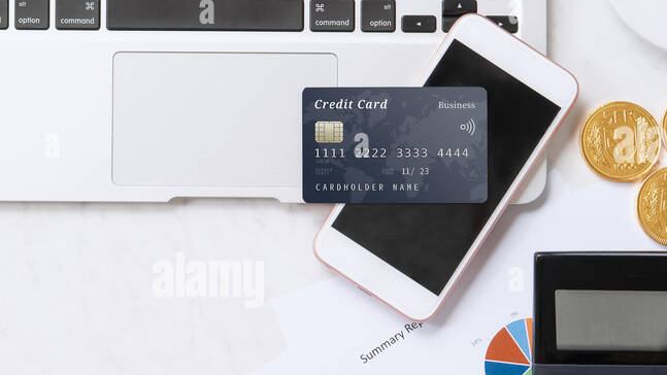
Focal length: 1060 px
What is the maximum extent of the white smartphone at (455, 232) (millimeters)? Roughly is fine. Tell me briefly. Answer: Best guess, 137 mm.
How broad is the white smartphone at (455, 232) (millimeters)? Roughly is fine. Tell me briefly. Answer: It measures about 68 mm.
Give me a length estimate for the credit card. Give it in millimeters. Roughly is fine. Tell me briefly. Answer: Looks like 86 mm.
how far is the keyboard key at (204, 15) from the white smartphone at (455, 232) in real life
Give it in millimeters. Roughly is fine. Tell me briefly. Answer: About 154 mm apart.
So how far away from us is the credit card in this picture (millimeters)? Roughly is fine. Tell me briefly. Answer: Looks like 495 mm.
